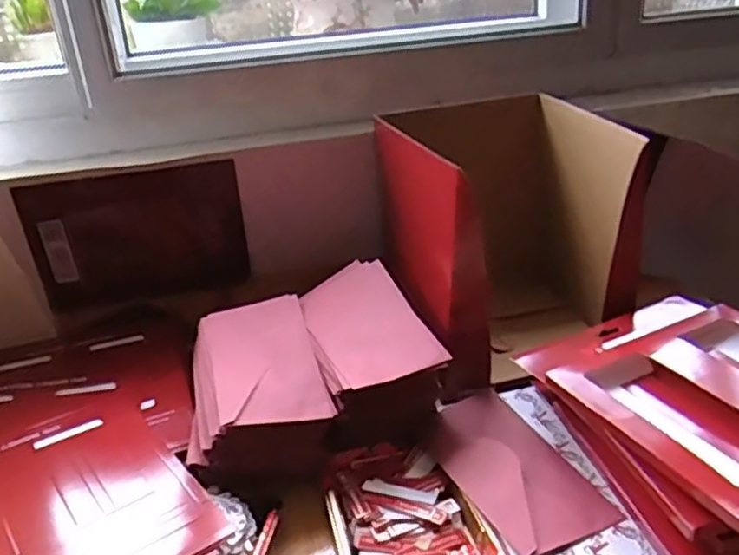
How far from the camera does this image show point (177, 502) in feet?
1.699

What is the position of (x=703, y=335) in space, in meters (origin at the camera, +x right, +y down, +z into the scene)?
(0.289, 0.050, 0.595)

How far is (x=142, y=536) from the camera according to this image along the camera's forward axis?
1.616 ft

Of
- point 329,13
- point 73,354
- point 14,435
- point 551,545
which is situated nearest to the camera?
point 551,545

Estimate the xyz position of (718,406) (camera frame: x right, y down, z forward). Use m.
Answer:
(0.255, 0.094, 0.503)

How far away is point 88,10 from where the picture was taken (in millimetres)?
738

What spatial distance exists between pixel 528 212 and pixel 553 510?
43.8cm

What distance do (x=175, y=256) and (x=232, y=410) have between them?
0.334m

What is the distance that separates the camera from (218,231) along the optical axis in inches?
32.10

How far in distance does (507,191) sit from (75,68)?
0.523m

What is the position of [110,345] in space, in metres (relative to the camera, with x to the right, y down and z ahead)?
(-0.292, 0.077, 0.776)

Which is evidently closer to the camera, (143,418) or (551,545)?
(551,545)

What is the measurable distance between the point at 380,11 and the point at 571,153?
0.515 meters

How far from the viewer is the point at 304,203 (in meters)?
0.803

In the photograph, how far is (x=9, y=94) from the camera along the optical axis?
2.531 feet

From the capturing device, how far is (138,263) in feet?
2.770

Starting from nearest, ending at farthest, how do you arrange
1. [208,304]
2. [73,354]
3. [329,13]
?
1. [73,354]
2. [208,304]
3. [329,13]

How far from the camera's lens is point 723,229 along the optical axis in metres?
1.437

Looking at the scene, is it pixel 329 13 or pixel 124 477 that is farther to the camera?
pixel 329 13

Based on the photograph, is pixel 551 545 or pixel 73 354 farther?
pixel 73 354

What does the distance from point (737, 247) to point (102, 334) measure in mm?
1302

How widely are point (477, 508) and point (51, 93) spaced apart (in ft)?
2.088

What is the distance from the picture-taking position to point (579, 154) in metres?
0.734
